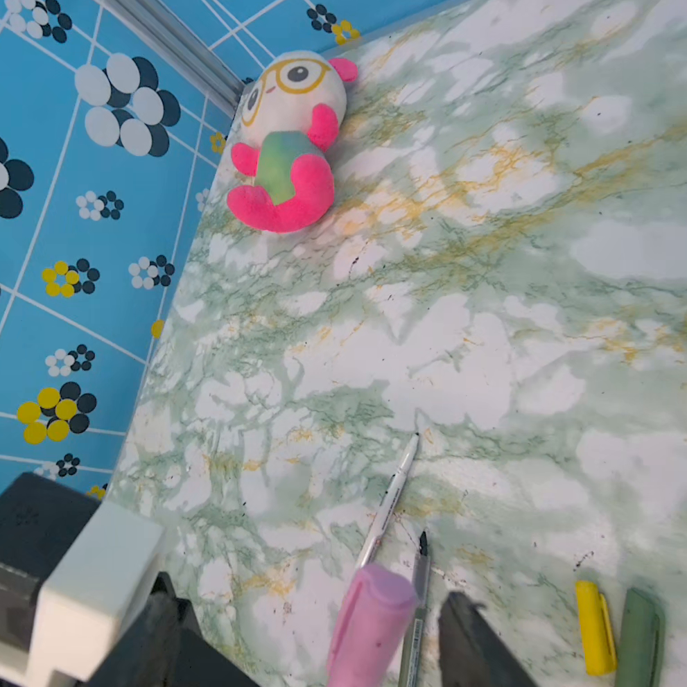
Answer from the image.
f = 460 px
Prompt: Would the yellow cap at (596, 627) need to move right or left in this photo to end up aligned with the gripper?
Response: left

Prompt: Would the fingertips move past the yellow cap at (596, 627) with the gripper advancing 5 cm? (yes/no)
Response: no

Prompt: What's the sideways direction that gets the gripper in line with the pink pen cap at (379, 603)?
Response: right

Prompt: From where the camera sits, is the yellow cap at (596, 627) closer or farther than the pink pen cap at (379, 603)?
Response: farther

